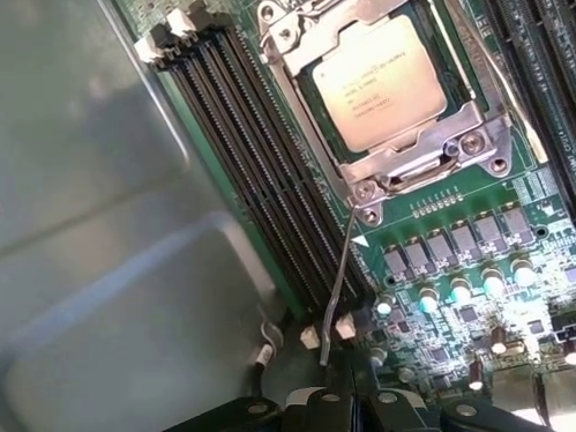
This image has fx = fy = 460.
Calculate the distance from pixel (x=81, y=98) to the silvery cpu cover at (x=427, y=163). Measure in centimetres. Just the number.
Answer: 13.5
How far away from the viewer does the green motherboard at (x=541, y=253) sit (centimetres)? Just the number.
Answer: 17.6
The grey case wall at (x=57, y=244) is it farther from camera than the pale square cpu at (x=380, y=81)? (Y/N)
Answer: N
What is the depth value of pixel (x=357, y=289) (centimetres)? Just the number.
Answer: 21.1
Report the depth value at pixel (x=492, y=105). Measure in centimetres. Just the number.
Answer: 16.4
